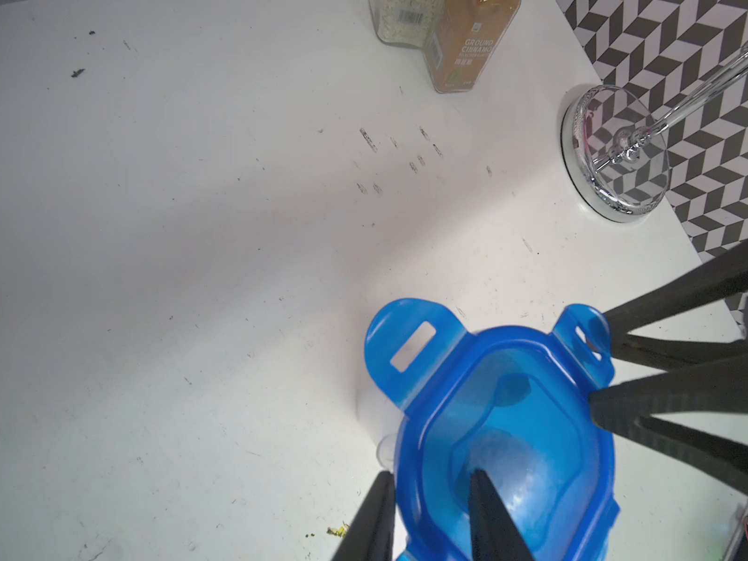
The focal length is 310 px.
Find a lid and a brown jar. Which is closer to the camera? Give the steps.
Lid: at (492, 392), depth ≈ 11.1 cm
Brown jar: at (473, 22), depth ≈ 23.7 cm
Compare the depths: 11.1 < 23.7
Answer: lid
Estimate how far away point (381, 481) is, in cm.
8.7
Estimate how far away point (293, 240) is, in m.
0.233
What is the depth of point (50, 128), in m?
0.192
